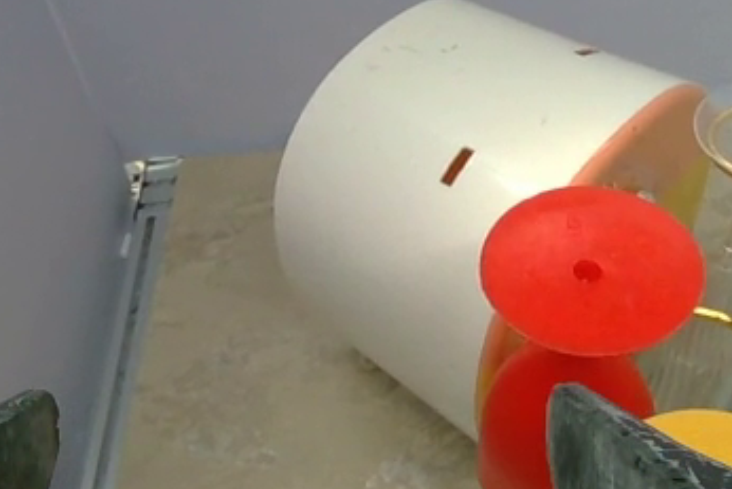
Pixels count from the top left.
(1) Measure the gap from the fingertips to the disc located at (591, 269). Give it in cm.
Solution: Around 17.3 cm
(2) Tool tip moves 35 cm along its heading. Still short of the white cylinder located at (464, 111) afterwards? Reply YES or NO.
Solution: NO
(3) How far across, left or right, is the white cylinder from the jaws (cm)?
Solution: 7.3 cm right
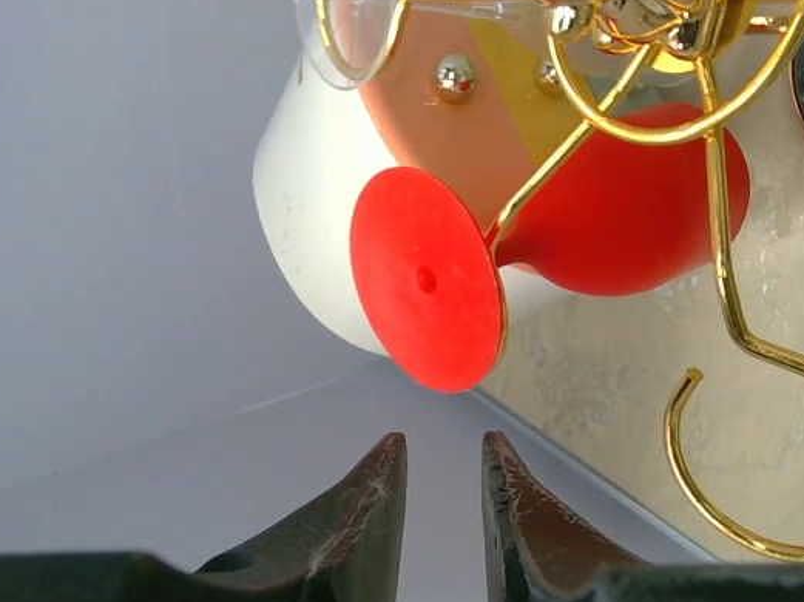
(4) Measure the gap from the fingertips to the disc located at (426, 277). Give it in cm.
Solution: Around 6.7 cm
